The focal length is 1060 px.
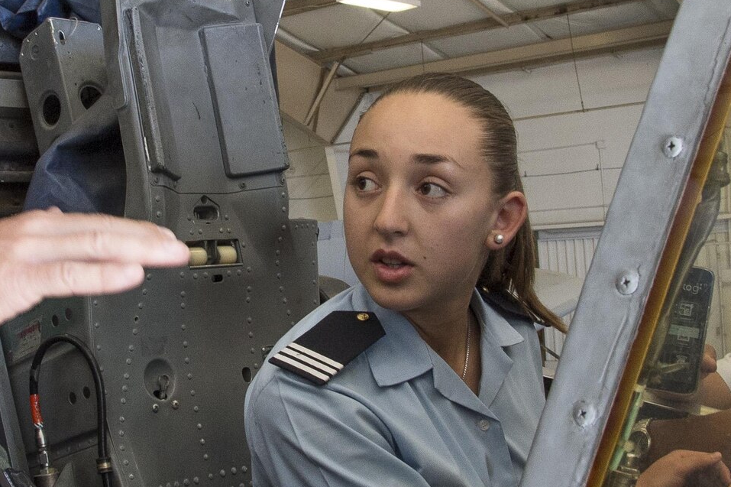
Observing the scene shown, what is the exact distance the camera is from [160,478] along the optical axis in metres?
2.24

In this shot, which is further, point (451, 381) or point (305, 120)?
point (305, 120)

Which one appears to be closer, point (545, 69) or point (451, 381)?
point (451, 381)

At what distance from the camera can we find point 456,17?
10.8 metres

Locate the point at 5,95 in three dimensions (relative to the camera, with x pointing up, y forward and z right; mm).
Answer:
(389, 2704, -946)

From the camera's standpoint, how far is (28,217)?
2.63 feet

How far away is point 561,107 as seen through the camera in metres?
11.5

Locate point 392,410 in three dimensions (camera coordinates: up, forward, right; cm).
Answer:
(-21, 133, 3)

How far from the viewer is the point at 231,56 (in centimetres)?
248

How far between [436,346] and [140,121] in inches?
41.3

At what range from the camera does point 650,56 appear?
10.6 metres

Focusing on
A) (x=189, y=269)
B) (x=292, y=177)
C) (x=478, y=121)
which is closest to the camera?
(x=478, y=121)

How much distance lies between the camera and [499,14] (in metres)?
10.6

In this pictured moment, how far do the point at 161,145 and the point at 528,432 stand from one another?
1.14 m

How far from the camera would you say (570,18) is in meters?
10.5

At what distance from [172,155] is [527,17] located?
28.9ft

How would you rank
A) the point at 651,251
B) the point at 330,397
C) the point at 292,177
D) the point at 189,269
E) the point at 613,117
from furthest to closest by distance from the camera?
the point at 292,177 > the point at 613,117 > the point at 189,269 > the point at 330,397 > the point at 651,251

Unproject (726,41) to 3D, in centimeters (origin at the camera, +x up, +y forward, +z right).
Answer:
(13, 69, 23)

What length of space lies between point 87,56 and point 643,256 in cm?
216

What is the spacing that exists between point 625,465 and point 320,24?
10980 millimetres

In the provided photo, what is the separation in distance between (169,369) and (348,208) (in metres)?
0.97

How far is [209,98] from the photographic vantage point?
7.98 ft
